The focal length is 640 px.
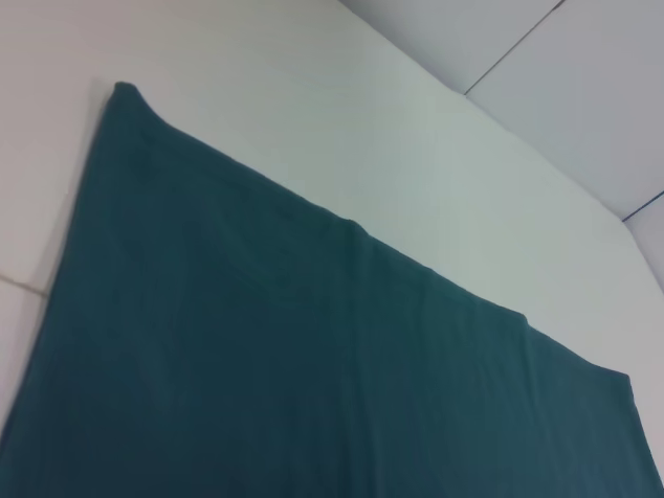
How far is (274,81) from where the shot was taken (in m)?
0.532

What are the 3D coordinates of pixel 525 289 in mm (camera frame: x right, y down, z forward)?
(185, 39, 617)

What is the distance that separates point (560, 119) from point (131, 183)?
0.718m

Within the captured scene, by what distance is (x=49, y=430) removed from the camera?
0.768ft

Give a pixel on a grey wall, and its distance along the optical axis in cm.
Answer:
[562, 93], 87.3 cm

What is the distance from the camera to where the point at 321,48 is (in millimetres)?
639

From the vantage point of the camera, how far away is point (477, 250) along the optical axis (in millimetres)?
597

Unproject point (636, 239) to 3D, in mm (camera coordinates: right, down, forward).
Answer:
(476, -15, 1013)

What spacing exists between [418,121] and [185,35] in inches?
11.67

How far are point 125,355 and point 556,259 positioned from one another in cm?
56.6

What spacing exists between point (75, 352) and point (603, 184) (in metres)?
0.904

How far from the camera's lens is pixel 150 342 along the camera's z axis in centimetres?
28.8

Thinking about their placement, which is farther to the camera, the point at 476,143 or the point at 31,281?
the point at 476,143

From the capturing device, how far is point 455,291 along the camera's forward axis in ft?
1.685

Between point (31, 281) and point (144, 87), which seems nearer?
point (31, 281)

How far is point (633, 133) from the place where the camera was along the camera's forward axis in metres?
0.924

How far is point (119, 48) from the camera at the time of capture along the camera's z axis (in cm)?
41.4

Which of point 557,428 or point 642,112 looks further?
point 642,112
